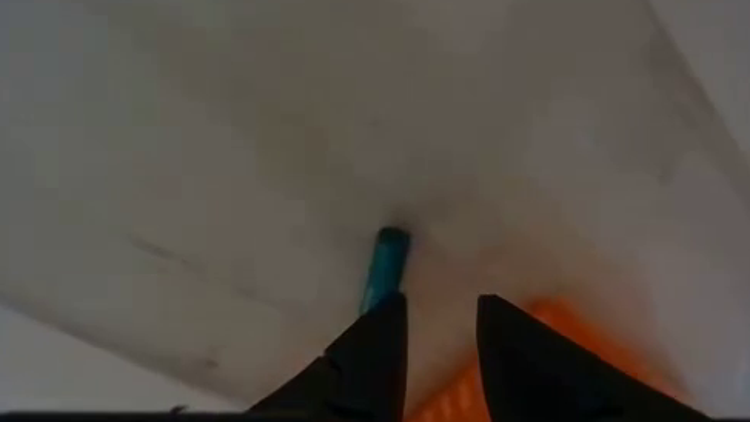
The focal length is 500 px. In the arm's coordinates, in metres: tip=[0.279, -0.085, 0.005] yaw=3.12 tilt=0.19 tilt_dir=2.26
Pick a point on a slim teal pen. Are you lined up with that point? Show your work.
Slim teal pen: pixel (384, 262)
Where the gripper would land: (436, 273)
Offset right in the picture ~ -0.013 m
Offset up in the picture ~ 0.007 m
Picture right, in the arm's axes = (cos(yaw), sin(yaw)) = (cos(3.12), sin(3.12)) = (-1.000, 0.022)
Picture up, in the arm's axes = (-sin(yaw), cos(yaw)) = (-0.022, -1.000)
Move = offset right * picture right + offset up * picture up = -0.013 * (-1.000, 0.022) + 0.007 * (-0.022, -1.000) = (0.013, -0.007) m
Target = tip + move = (0.279, -0.085) + (0.013, -0.007) = (0.292, -0.092) m
Distance to move = sqrt(0.013**2 + (-0.007)**2) = 0.015 m
Lined up (within 0.02 m)? 0.015 < 0.02, so yes
